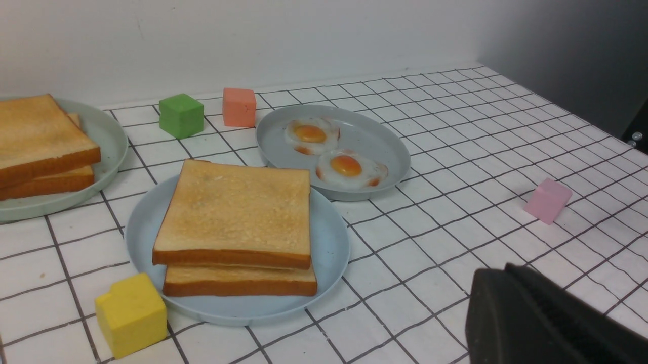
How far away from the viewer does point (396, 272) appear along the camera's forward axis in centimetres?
41.8

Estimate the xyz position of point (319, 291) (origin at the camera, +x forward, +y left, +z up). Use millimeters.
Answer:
(373, 6, -85)

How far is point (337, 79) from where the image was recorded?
74.0cm

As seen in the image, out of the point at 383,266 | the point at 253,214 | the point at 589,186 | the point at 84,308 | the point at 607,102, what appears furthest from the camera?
the point at 607,102

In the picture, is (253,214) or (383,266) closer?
(253,214)

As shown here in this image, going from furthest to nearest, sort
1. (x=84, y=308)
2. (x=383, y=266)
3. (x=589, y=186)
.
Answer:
(x=589, y=186)
(x=383, y=266)
(x=84, y=308)

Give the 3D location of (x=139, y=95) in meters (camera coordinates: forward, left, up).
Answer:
(0.568, 0.232, 0.114)

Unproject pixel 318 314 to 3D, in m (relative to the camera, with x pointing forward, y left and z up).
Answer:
(0.362, 0.007, -0.100)

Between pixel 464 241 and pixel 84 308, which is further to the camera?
pixel 464 241

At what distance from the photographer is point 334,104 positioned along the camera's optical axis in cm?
67.1

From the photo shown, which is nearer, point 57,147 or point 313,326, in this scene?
point 313,326

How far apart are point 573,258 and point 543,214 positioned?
0.062 meters

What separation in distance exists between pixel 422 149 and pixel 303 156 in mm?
177

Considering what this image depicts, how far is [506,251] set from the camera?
1.563ft

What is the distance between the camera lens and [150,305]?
29.9 centimetres

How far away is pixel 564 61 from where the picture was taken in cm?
114.8

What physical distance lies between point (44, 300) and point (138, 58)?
31.8 cm

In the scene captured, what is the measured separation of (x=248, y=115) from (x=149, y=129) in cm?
11.4

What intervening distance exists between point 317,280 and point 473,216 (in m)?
0.219

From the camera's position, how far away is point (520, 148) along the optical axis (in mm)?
674

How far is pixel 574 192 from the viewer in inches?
23.73

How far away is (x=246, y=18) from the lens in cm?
58.8

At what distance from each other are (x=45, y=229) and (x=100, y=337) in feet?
0.401
